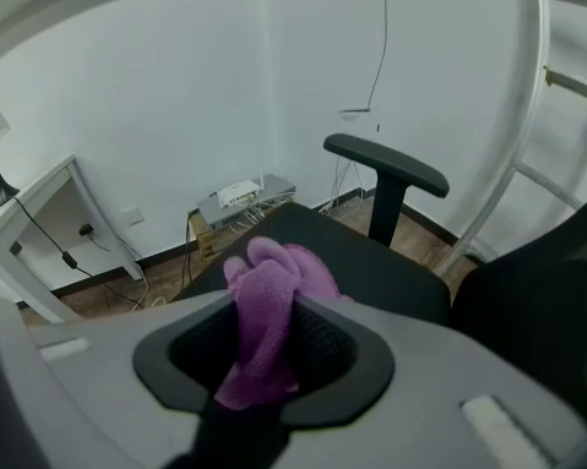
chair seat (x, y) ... (374, 271)
